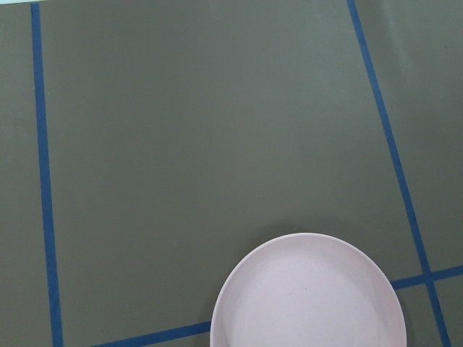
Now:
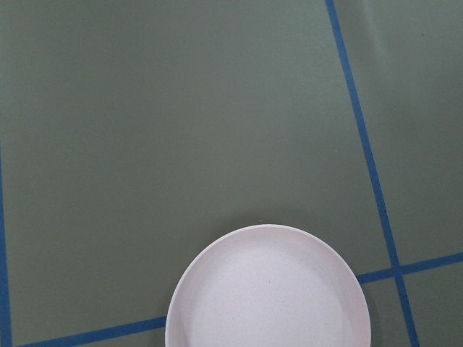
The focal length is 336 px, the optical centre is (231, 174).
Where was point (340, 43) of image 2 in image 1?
[367, 57]
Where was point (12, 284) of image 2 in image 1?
[62, 291]
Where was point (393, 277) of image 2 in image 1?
[424, 284]
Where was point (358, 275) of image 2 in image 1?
[392, 281]
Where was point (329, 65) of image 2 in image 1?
[357, 78]
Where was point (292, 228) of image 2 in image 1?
[327, 236]
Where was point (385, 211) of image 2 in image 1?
[415, 219]
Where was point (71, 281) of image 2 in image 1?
[117, 288]
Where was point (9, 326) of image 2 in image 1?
[60, 331]
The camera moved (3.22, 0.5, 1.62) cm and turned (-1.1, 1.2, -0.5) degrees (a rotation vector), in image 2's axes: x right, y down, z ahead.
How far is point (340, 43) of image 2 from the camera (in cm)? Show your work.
Match in image 1: (367, 57)
Lens distortion: small
Corrected for the turn = (367, 57) rotated by (1.1, -1.2, 0.5) degrees = (361, 52)
Shift in x = 361 - 340 = 21 px
Pixels from centre = 361 - 231 = 130 px
Depth = (focal length * move right - pixels from centre * move ahead) / shift = (336 * 3.22 - 130 * 1.62) / 21 = (1081.92 - 210.6) / 21 = 871.32 / 21 = 41.5 cm
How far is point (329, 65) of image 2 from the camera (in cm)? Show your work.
Match in image 1: (357, 78)
Lens distortion: small
Corrected for the turn = (357, 78) rotated by (1.1, -1.2, 0.5) degrees = (351, 73)
Shift in x = 351 - 329 = 22 px
Pixels from centre = 351 - 231 = 120 px
Depth = (focal length * move right - pixels from centre * move ahead) / shift = (336 * 3.22 - 120 * 1.62) / 22 = (1081.92 - 194.4) / 22 = 887.52 / 22 = 40.3 cm
